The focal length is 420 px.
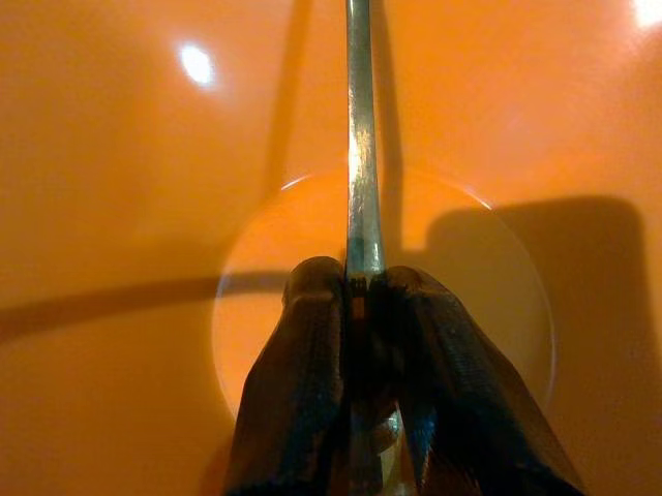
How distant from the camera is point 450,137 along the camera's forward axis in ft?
0.40

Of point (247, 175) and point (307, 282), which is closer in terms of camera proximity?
point (307, 282)

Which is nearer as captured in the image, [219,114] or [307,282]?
[307,282]

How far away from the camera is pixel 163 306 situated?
0.397ft

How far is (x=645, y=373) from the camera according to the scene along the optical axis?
9.5 cm

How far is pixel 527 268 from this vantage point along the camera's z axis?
0.12m

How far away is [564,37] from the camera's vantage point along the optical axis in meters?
0.11

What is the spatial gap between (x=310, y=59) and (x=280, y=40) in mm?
10

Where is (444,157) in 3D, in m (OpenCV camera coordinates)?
(0.033, -0.025, 0.123)

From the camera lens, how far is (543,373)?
0.370 ft

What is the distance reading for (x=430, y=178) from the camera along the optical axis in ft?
0.41

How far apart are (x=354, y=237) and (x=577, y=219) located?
0.06 m

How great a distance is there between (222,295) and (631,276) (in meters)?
0.11

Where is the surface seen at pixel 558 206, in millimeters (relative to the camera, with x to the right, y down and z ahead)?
(64, -11, 118)

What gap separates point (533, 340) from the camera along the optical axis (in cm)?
11.5

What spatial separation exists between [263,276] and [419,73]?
74mm

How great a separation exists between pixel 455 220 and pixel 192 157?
82 mm

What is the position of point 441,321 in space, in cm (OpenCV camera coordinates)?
(2.1, 1.5, 8.2)

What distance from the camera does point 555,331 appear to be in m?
0.11

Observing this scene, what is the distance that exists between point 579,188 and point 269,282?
93 millimetres
